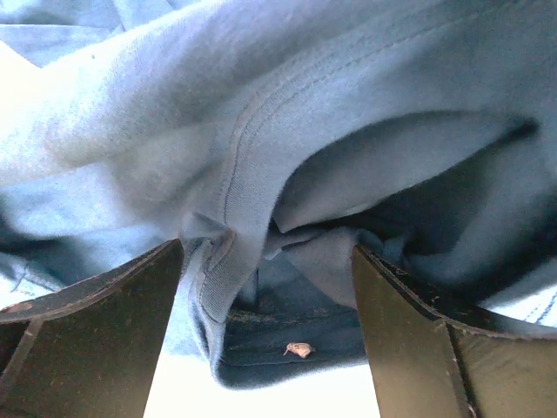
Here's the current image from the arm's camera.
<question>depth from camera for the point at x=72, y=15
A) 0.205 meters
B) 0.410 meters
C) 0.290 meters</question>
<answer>A</answer>
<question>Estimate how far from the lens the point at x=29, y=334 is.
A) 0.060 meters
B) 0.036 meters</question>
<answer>A</answer>
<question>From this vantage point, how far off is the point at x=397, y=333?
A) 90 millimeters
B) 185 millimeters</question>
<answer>A</answer>
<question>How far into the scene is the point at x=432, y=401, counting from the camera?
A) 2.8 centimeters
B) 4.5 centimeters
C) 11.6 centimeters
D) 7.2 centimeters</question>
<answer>D</answer>
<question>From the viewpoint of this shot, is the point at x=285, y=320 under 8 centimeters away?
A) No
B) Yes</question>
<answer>A</answer>
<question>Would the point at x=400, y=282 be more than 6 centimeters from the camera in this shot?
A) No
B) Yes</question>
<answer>B</answer>
